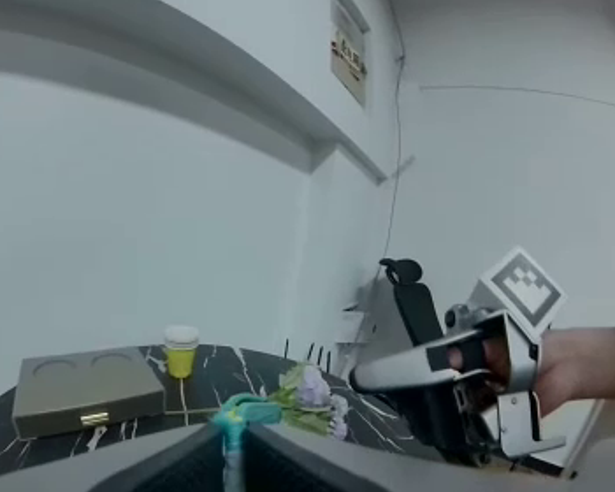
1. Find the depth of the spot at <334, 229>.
125.6 centimetres, roughly.
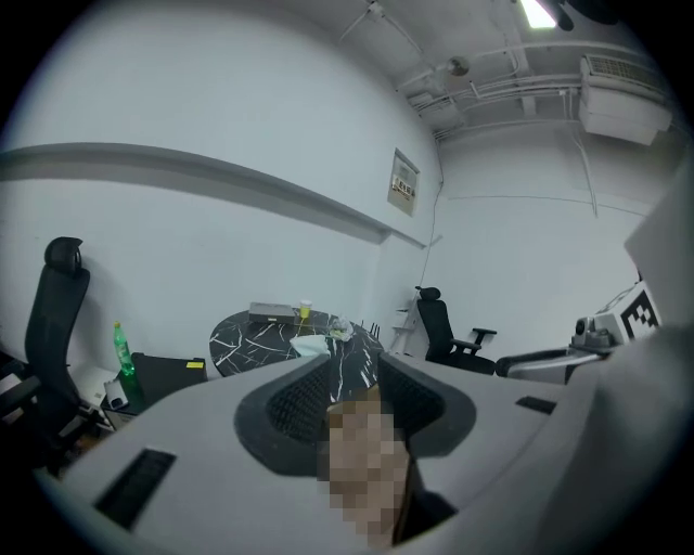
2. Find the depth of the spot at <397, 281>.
168.0 centimetres, roughly.
